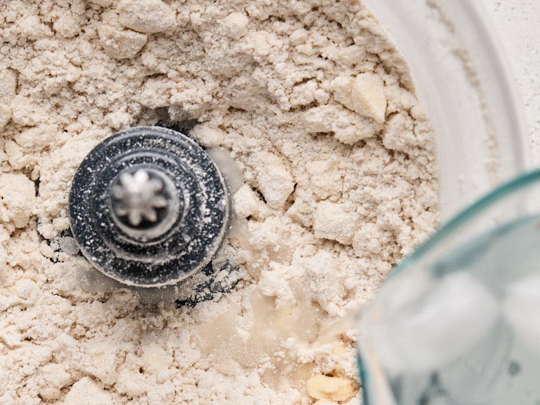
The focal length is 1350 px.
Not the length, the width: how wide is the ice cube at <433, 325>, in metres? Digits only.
0.028
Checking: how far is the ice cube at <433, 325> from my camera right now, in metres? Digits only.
0.367
